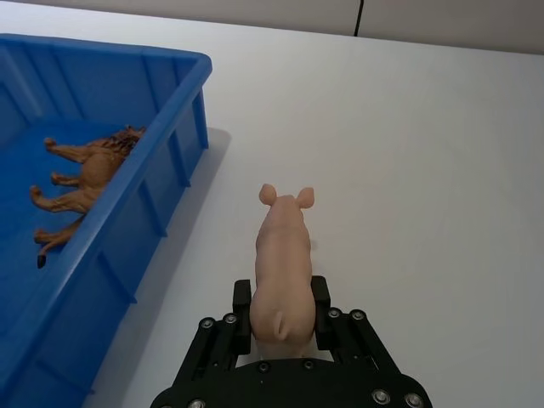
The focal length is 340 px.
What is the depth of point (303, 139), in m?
0.298
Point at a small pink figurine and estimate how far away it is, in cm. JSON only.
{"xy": [282, 312], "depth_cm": 14.6}
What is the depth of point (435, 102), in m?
0.339
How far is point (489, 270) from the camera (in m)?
0.213
